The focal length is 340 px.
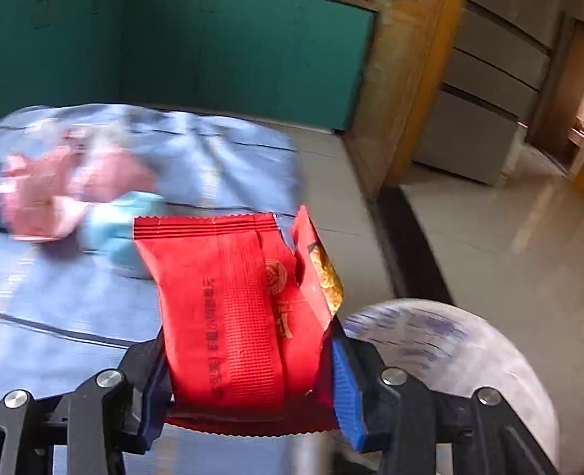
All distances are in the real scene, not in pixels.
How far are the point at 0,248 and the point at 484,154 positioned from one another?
2.15 meters

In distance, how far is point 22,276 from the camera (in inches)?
8.56

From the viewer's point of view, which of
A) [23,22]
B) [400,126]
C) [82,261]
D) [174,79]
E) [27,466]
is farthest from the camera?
[174,79]

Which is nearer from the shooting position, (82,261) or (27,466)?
(27,466)

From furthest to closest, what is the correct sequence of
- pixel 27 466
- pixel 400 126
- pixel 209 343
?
pixel 400 126, pixel 209 343, pixel 27 466

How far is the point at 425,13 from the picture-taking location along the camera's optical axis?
95.8 cm

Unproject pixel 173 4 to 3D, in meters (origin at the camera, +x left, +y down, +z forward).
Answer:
(0.561, -1.172, 1.304)

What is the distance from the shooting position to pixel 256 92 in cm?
166.2

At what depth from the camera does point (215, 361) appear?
88mm

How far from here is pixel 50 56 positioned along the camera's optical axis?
2.697 ft

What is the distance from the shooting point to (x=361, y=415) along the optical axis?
0.07 meters

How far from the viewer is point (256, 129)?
513 mm

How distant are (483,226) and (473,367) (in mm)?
1444

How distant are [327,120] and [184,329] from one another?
1845mm

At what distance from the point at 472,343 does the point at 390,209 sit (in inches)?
43.43

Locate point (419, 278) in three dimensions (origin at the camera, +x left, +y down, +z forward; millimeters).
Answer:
(-442, 142, 1090)

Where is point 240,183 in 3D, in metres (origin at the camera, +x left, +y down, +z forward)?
(0.060, -0.064, 0.387)

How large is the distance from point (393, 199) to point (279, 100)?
809mm

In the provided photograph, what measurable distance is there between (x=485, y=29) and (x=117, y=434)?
194.6cm

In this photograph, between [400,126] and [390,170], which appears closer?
[400,126]

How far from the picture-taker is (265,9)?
1370 mm

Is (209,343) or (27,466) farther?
(209,343)

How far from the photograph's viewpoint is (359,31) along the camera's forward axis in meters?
1.46
